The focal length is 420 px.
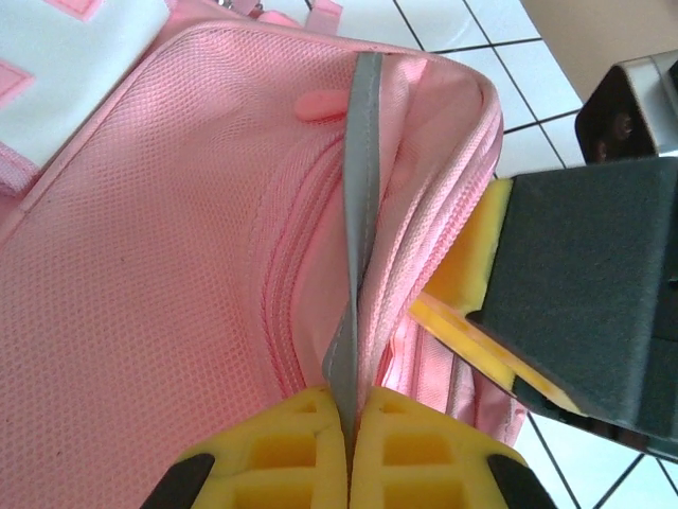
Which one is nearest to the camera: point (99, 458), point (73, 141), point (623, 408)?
point (623, 408)

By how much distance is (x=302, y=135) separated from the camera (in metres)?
0.199

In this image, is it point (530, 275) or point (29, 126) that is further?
point (29, 126)

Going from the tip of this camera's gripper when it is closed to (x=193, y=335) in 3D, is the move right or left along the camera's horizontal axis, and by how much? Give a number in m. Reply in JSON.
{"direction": "left", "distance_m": 0.058}

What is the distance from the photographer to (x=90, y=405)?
0.484 ft

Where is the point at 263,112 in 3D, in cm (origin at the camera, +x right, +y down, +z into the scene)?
(-3.7, -7.2, 20.9)

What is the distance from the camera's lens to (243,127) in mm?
205

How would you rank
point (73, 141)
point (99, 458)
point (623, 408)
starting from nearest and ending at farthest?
point (623, 408)
point (99, 458)
point (73, 141)

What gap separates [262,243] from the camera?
0.574ft

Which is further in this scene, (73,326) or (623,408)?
(73,326)

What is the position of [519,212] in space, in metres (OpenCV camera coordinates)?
(0.041, -0.010, 0.095)

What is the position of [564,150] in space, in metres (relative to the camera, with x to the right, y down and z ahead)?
(0.240, -0.113, 0.440)

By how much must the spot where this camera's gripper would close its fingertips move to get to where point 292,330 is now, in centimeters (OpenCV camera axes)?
(-1.8, -0.7, 6.5)

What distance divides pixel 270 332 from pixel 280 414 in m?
0.084

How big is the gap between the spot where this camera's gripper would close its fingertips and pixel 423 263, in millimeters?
37

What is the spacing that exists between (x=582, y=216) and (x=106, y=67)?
20.3 cm

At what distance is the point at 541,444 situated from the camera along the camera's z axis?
0.307 meters

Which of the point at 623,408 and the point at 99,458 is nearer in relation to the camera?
the point at 623,408

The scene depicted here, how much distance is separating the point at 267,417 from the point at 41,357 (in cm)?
11.7

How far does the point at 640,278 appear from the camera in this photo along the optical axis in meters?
0.084

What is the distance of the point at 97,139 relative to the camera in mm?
182

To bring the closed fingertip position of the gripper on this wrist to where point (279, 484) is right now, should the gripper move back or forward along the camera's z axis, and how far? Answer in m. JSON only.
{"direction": "back", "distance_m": 0.035}

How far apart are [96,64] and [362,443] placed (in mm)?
203

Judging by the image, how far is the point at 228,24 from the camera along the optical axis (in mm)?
208

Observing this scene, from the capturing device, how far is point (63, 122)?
0.575 feet

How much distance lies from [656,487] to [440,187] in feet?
1.286

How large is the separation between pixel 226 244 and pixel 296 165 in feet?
0.151
